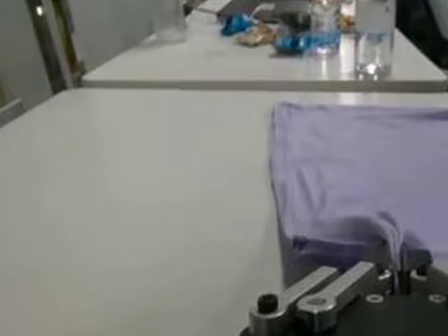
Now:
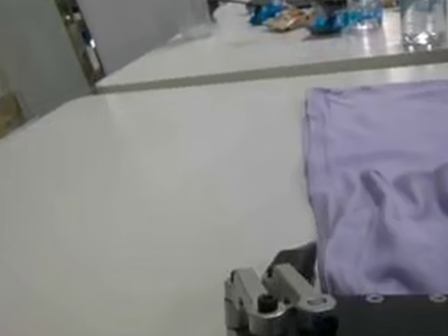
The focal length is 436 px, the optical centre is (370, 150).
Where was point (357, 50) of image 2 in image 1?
[316, 73]
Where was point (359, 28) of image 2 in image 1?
[319, 51]
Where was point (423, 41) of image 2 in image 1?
[371, 71]
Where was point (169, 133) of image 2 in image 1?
[157, 129]
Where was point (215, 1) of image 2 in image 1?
[189, 9]
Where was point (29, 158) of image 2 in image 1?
[38, 139]
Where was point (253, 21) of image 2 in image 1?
[223, 32]
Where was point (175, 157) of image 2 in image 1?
[166, 149]
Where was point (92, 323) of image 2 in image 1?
[122, 256]
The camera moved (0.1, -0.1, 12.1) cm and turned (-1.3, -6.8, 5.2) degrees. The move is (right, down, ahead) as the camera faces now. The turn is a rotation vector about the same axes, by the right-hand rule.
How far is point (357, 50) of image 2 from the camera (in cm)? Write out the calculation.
In image 1: (316, 73)
Lens distortion: small
Corrected for the turn = (316, 73) rotated by (1.3, 6.8, -5.2) degrees = (361, 66)
Disparity in y = 66 - 50 = 16 px
Pixels from centre = 66 - 150 = -84 px
Depth = (focal length · move down - pixels from centre · move ahead) / disparity = (436 · (-0.1) - (-84) · 12.1) / 16 = (-43.6 - (-1016.4)) / 16 = 972.8 / 16 = 60.8 cm
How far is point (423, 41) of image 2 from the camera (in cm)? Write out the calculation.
In image 1: (371, 71)
Lens distortion: small
Corrected for the turn = (371, 71) rotated by (1.3, 6.8, -5.2) degrees = (415, 58)
Disparity in y = 58 - 41 = 17 px
Pixels from centre = 58 - 150 = -92 px
Depth = (focal length · move down - pixels from centre · move ahead) / disparity = (436 · (-0.1) - (-92) · 12.1) / 17 = (-43.6 - (-1113.2)) / 17 = 1069.6 / 17 = 62.9 cm
